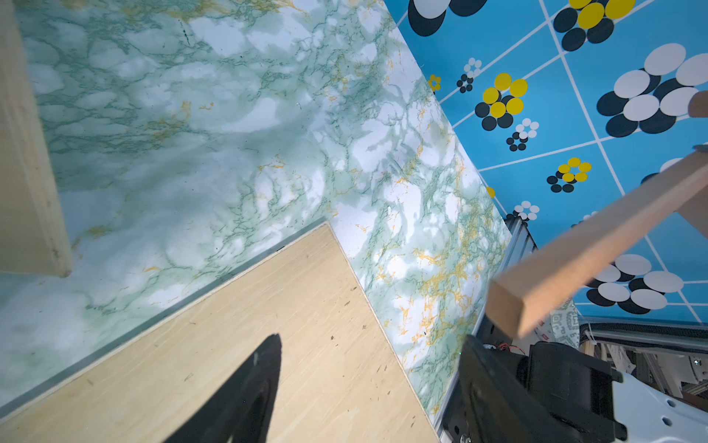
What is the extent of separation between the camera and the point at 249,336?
0.211 metres

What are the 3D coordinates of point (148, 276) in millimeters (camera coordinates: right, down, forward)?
(-165, 48, 188)

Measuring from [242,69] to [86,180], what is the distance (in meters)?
0.162

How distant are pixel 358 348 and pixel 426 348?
4.44 inches

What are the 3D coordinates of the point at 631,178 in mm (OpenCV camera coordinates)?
(433, -46, 404)

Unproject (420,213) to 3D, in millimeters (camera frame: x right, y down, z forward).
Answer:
(84, 7, 378)

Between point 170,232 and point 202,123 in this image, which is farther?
point 202,123

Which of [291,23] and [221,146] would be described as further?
[291,23]

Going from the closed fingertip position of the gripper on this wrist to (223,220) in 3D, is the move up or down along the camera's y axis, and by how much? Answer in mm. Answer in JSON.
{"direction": "up", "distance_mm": 40}

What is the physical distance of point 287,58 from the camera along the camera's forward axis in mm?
298

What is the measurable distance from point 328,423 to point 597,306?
2.060ft

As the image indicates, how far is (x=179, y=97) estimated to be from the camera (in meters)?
0.224

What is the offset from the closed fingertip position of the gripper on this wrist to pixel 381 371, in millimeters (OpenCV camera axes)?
(18, 119, 181)

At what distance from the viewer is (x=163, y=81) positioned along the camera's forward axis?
0.720ft

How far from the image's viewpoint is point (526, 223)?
1.813 feet

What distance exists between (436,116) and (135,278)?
17.88 inches

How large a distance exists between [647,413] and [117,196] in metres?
0.487

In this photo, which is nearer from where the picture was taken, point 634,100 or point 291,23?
point 291,23

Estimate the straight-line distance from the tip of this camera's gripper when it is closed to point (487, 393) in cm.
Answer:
4.2

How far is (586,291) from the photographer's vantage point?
54.3cm

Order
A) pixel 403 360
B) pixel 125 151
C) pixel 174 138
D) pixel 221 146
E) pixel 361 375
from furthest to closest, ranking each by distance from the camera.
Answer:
pixel 403 360 → pixel 361 375 → pixel 221 146 → pixel 174 138 → pixel 125 151

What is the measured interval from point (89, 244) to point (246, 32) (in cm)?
23.7

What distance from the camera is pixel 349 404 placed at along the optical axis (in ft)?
0.813

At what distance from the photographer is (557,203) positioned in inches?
19.43

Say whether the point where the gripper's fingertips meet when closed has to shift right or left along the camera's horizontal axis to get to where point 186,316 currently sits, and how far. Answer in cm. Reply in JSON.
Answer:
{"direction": "left", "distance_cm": 13.8}

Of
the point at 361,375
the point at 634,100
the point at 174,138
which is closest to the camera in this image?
the point at 174,138

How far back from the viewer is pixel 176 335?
0.185 m
